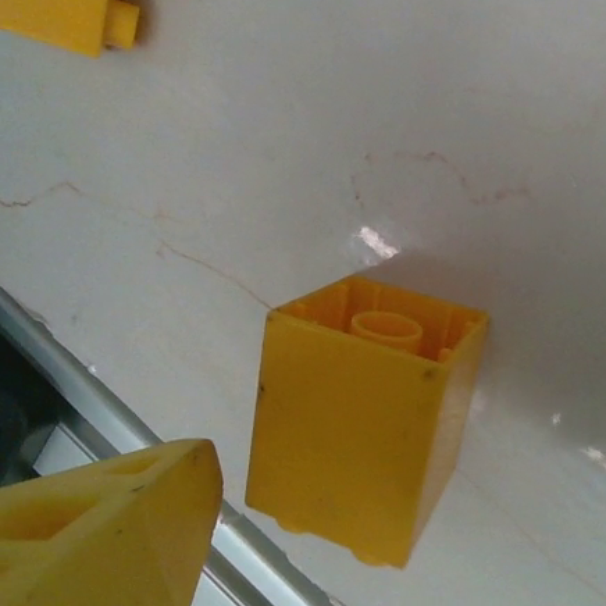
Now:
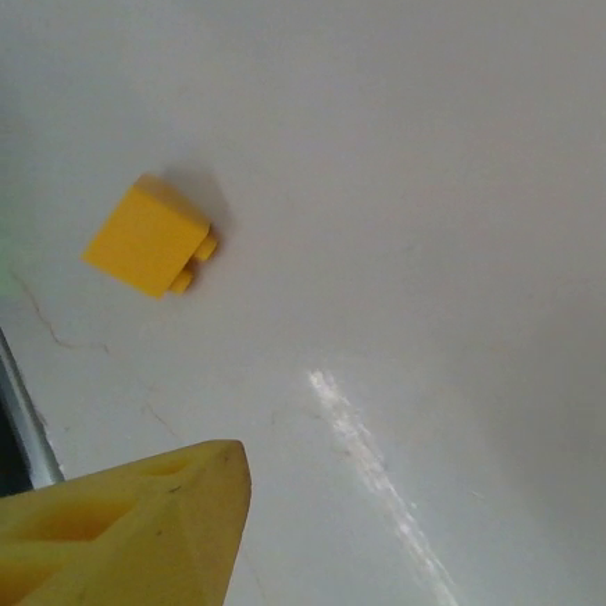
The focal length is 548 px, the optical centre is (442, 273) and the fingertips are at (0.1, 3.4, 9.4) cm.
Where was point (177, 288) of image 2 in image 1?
[118, 37]
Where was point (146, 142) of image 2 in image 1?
out of view
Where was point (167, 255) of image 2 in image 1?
out of view
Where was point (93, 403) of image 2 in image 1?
[91, 270]
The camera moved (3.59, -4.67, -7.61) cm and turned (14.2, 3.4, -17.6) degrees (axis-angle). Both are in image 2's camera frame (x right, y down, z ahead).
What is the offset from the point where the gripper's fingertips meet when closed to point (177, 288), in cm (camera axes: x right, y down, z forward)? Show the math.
In image 1: (118, 37)
Lens distortion: small
Without the rotation = (118, 37) rotated by (-14.2, -3.4, 17.6) degrees = (168, 95)
Parallax in y = 95 - 288 = -193 px
Pixels from centre = 95 - 273 = -178 px
Depth = (focal length × move down - pixels from centre × move ahead) / parallax = (548 × (-4.67) - (-178) × (-7.61)) / (-193) = (-2559.16 - 1354.58) / (-193) = -3913.74 / (-193) = 20.3 cm
Right of the camera = (x - centre x) × depth / focal length = (177 - 442) × 20.3 / 548 = -9.8 cm
Down from the camera = (y - centre y) × depth / focal length = (288 - 273) × 20.3 / 548 = 0.6 cm
From the fingertips = (right, down, depth) - fingertips = (-9.8, 0.6, 20.3) - (0.1, 3.4, 9.4) = (-9.9, -2.8, 10.9) cm
Would the fingertips close on that exact spot? no
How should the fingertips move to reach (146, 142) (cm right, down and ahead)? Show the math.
In image 1: out of view, so can't triangulate
Depth ≈ 22.1 cm
Right of the camera = (x - centre x) × depth / focal length = (146 - 442) × 22.1 / 548 = -11.9 cm
Down from the camera = (y - centre y) × depth / focal length = (142 - 273) × 22.1 / 548 = -5.3 cm
From the fingertips = (right, down, depth) - fingertips = (-11.9, -5.3, 22.1) - (0.1, 3.4, 9.4) = (-12.0, -8.7, 12.7) cm
Would the fingertips close on that exact spot? no
